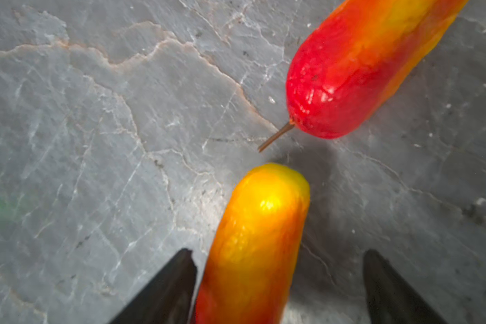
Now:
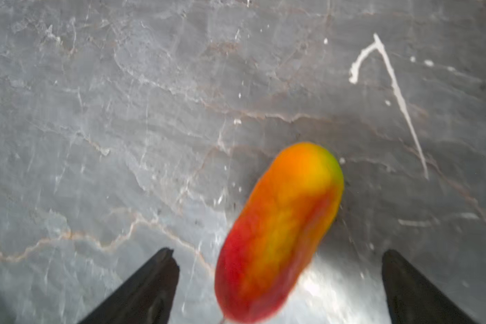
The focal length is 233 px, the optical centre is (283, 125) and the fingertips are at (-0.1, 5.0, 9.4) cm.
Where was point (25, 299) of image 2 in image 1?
out of view
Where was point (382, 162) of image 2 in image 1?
[480, 22]
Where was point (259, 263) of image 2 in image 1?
[365, 38]
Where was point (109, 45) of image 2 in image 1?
out of view
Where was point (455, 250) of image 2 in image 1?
out of view
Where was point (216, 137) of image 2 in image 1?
out of view
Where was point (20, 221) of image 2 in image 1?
out of view
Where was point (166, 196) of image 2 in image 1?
[212, 18]
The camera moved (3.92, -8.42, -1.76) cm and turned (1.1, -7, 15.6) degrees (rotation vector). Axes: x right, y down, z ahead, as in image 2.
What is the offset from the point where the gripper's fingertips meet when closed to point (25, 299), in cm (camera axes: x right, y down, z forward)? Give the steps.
Same point in image 1: out of view, so can't triangulate
Depth by eye ≈ 18.2 cm
Right of the camera ≈ -20.2 cm
Down from the camera ≈ 12.8 cm
Offset = (right, down, depth) - fingertips = (-20.2, 12.8, 18.2) - (-0.1, 5.0, 9.4) = (-20.1, 7.8, 8.8) cm
Is that point where the fingertips would close? no
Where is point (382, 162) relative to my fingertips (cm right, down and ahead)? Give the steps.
Same point in image 1: (480, 22)
Lens distortion: small
Without the rotation = (480, 22) rotated by (-1.1, 7, -15.6) degrees = (492, -42)
Disparity in y = -42 - 162 = -204 px
Pixels from centre = -42 - 125 = -167 px
Depth = (focal length · move down - pixels from centre · move ahead) / disparity = (233 · (-8.42) - (-167) · (-1.76)) / (-204) = (-1961.86 - 293.92) / (-204) = -2255.78 / (-204) = 11.1 cm
Right of the camera ≈ 4.7 cm
Down from the camera ≈ 1.6 cm
Offset = (right, down, depth) - fingertips = (4.7, 1.6, 11.1) - (-0.1, 5.0, 9.4) = (4.8, -3.4, 1.7) cm
Is that point where the fingertips would close? no
